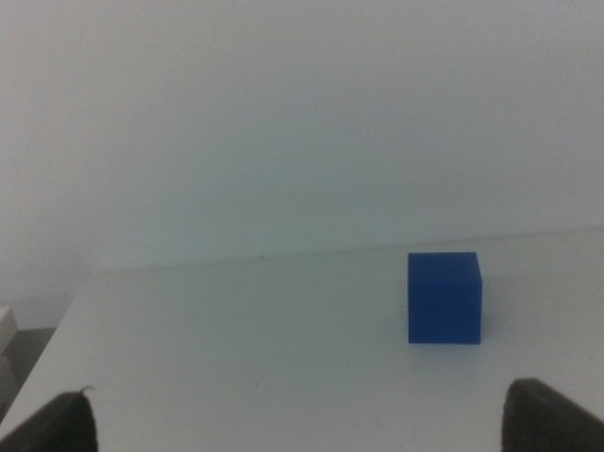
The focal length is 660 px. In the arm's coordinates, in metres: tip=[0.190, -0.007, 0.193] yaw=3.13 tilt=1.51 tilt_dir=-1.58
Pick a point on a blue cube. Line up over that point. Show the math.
Blue cube: pixel (443, 297)
Where the gripper would land: below the picture
Offset right in the picture ≈ 0.102 m
Offset up in the picture ≈ 0.318 m
Picture right, in the arm's axes = (cos(yaw), sin(yaw)) = (cos(3.13), sin(3.13)) = (-1.000, 0.012)
Picture up, in the arm's axes = (-sin(yaw), cos(yaw)) = (-0.012, -1.000)
Move = offset right * picture right + offset up * picture up = 0.102 * (-1.000, 0.012) + 0.318 * (-0.012, -1.000) = (-0.106, -0.317) m
Goal = tip + move = (0.190, -0.007) + (-0.106, -0.317) = (0.084, -0.324) m
Distance to move = sqrt((-0.106)^2 + (-0.317)^2) = 0.334 m
Lined up to begin with (within 0.02 m)? 0.334 >= 0.02, so no
